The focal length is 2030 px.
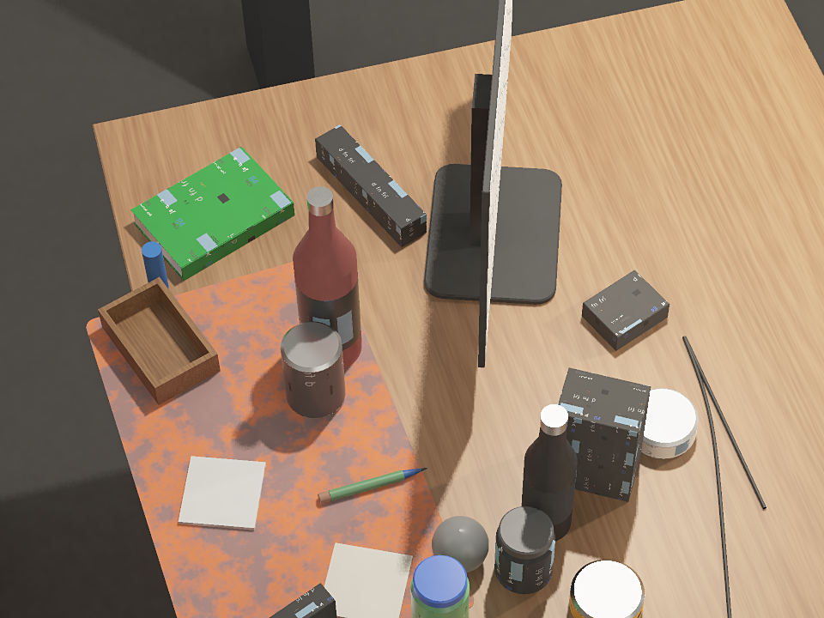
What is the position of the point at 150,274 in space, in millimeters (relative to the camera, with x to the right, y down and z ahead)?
(-332, -44, 2571)

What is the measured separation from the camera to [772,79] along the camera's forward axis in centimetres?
280.8

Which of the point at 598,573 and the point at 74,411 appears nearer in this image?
the point at 598,573

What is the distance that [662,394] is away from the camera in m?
2.467

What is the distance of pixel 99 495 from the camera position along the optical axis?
3439 mm

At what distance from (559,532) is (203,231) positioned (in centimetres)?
62.7

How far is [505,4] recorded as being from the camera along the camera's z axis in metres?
2.318

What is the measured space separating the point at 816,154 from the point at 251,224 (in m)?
0.765

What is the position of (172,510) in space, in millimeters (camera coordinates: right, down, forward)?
(-287, 241, 2421)

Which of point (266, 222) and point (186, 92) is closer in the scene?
point (266, 222)

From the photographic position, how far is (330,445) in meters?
2.470

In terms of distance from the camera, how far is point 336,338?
7.969 ft

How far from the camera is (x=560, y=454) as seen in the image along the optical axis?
225.7cm

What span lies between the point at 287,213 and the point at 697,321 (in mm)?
553

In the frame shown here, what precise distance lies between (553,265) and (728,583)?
494 mm

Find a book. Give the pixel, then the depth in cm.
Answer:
(213, 213), 264.8 cm

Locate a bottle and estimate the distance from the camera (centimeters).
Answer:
(551,470), 226.7 centimeters

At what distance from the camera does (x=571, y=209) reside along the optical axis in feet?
8.794

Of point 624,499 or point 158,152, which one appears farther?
point 158,152
